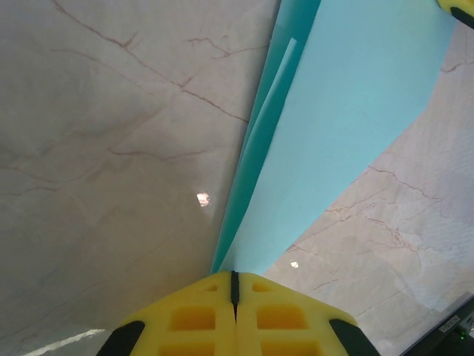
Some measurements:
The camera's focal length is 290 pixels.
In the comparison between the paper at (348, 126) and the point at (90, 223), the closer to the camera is the point at (90, 223).
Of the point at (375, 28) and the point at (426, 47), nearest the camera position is the point at (375, 28).
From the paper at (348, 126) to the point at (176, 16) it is 7.1 centimeters.
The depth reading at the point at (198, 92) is 7.0 centimeters.
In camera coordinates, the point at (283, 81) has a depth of 8.2 centimeters.
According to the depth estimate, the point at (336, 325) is 6.1 centimeters from the camera.
